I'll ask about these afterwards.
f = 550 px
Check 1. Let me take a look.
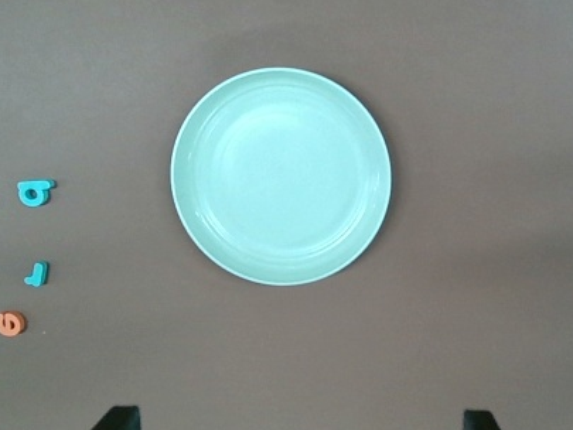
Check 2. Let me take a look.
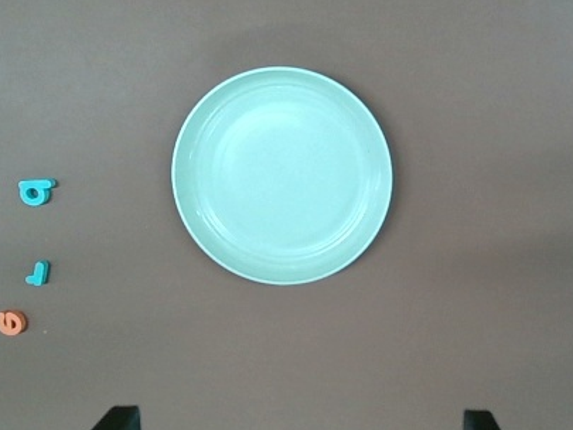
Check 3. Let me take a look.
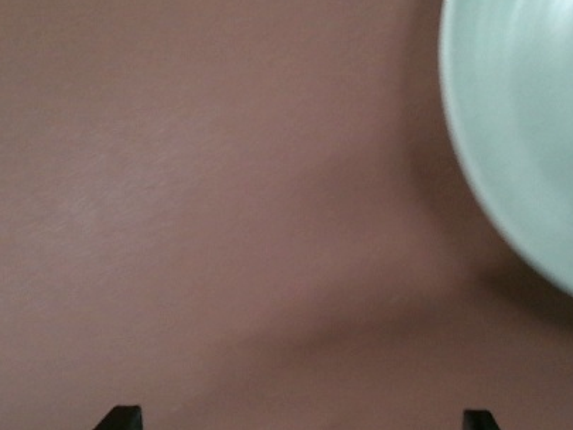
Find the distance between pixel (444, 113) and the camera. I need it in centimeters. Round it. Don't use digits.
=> Twenty-one centimetres
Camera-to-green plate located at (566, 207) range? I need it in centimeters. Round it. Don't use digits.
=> Twenty centimetres
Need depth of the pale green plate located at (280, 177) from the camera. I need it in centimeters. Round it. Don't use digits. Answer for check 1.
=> Fifty-two centimetres
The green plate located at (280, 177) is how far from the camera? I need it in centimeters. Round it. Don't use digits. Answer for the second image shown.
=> Fifty-two centimetres
